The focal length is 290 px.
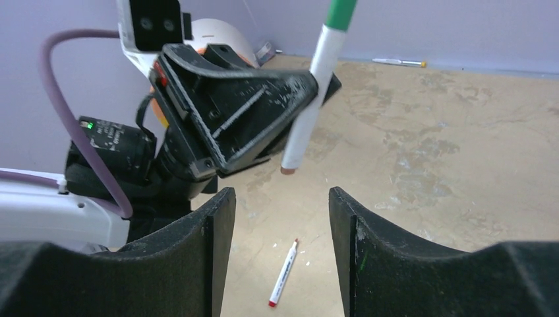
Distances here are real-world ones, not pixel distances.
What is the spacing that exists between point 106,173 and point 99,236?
0.087 m

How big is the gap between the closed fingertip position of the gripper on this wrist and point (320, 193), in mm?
383

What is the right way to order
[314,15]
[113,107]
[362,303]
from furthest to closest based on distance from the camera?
[314,15] → [113,107] → [362,303]

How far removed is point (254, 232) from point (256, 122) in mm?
393

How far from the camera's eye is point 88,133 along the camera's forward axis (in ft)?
0.753

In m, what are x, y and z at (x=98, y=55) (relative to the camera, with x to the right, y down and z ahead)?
(-0.399, -0.228, 0.604)

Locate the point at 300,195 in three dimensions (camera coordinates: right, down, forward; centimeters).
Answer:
(3.1, 6.2, 54.1)

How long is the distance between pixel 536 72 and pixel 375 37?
12.33 inches

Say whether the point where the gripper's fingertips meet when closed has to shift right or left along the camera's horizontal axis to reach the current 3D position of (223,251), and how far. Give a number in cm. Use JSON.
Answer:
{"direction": "left", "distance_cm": 2.4}

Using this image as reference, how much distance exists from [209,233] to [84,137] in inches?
6.84

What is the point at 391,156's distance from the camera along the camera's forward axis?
20.09 inches

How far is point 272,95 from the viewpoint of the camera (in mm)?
163

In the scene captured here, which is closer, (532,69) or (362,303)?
(362,303)

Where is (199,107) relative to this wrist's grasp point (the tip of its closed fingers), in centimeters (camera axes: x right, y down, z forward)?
(-5.6, -5.3, 4.3)

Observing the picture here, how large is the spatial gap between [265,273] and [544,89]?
21.90 inches

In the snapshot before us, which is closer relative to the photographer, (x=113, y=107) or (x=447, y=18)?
(x=447, y=18)

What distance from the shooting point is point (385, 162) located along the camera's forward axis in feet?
1.664

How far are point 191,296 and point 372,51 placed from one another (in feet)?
2.369

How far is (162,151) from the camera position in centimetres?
24.2

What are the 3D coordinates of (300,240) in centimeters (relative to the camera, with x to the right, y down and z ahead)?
(2.7, 13.2, 48.7)

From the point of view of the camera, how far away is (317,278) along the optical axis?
1.437 feet

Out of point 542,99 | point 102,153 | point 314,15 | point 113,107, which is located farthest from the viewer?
point 314,15

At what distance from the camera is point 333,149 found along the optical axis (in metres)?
0.574

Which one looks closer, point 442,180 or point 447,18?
point 442,180

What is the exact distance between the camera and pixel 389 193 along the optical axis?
471 millimetres

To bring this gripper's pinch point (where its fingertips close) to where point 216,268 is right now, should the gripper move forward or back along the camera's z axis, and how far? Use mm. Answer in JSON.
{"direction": "back", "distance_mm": 44}

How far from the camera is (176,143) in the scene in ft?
0.724
